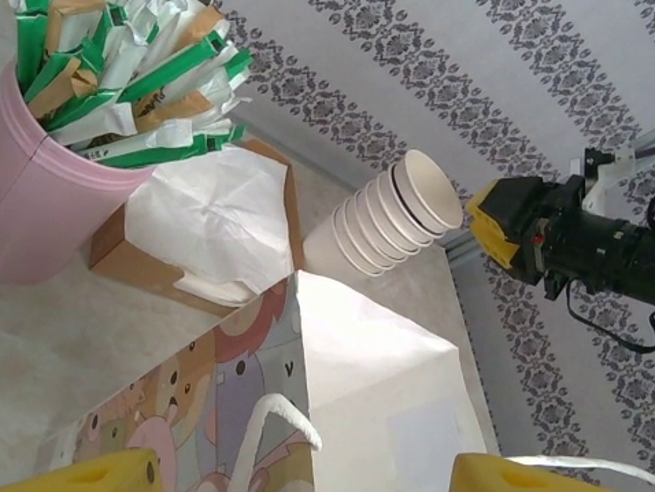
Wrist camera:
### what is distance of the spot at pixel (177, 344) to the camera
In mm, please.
about 482 millimetres

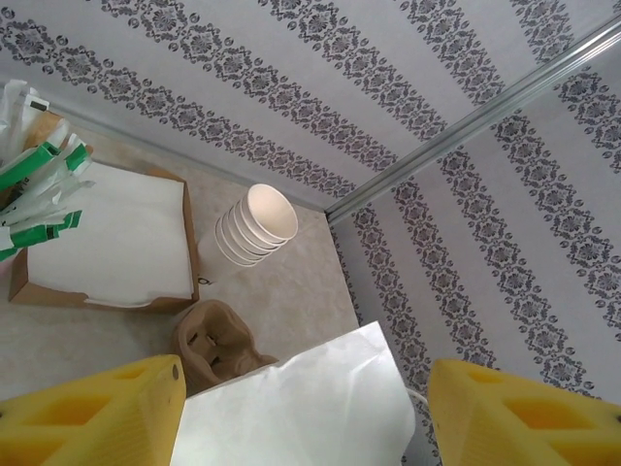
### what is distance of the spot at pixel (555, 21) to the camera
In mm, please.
about 682 millimetres

